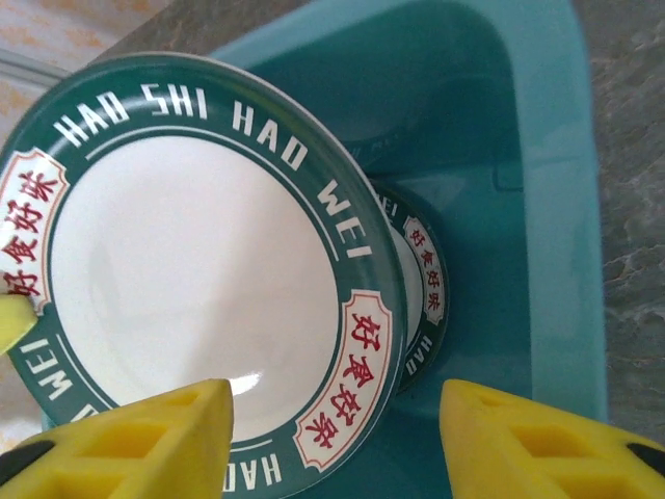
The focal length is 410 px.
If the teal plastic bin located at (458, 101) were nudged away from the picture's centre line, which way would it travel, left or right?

Right.

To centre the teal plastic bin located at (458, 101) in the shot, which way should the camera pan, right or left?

Right.

